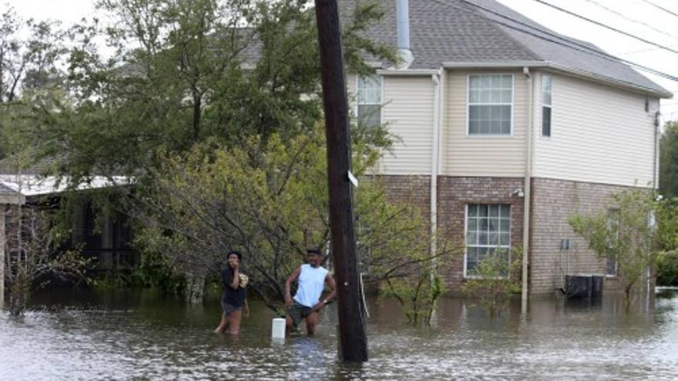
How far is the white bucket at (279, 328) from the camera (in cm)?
2106.2
